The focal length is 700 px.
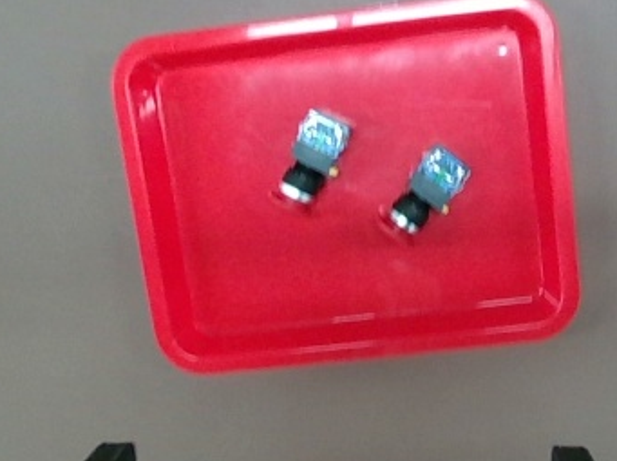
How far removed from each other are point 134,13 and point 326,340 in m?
0.295

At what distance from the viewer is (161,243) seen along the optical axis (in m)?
0.560

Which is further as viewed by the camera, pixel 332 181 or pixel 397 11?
pixel 332 181

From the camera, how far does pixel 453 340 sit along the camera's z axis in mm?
534

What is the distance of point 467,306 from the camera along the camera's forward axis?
55.4 cm

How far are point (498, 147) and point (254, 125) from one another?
7.51 inches

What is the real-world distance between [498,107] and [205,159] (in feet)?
0.763

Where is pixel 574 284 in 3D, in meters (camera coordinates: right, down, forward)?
(0.201, 0.041, 0.512)

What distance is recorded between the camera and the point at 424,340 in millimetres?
539

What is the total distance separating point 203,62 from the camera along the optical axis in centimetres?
54.6

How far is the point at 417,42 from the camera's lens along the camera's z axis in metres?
0.522

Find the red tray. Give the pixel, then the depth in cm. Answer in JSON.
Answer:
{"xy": [350, 306], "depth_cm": 57.0}

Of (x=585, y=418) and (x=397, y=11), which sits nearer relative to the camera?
(x=397, y=11)

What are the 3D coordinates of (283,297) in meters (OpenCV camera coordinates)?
(-0.019, 0.053, 0.577)

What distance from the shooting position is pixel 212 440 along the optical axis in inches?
24.10

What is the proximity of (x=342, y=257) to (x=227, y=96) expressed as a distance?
155 mm

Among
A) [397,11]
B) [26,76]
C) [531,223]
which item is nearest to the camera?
[397,11]

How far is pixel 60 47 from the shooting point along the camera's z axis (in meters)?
0.566
